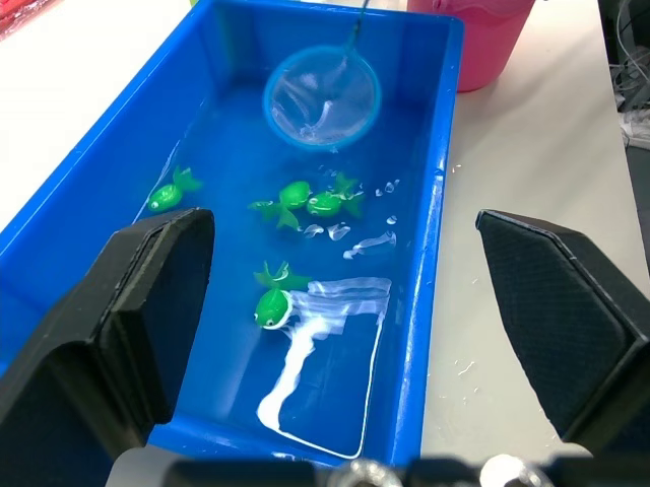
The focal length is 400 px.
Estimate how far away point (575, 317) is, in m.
0.065
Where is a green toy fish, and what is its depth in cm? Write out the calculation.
Pixel: (326, 203)
Opposite edges: (318, 194), (364, 195)
Span in pixels = √((364 − 318)² + (195 − 194)²) = 46 px
Actual span ≈ 3.0 cm
Depth = focal length × actual span / span in pixels = 400 × 3.0 / 46 = 26.1 cm
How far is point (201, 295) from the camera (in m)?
0.087
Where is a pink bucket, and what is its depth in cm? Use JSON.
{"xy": [495, 22], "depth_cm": 28.4}
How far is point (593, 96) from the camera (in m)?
0.339
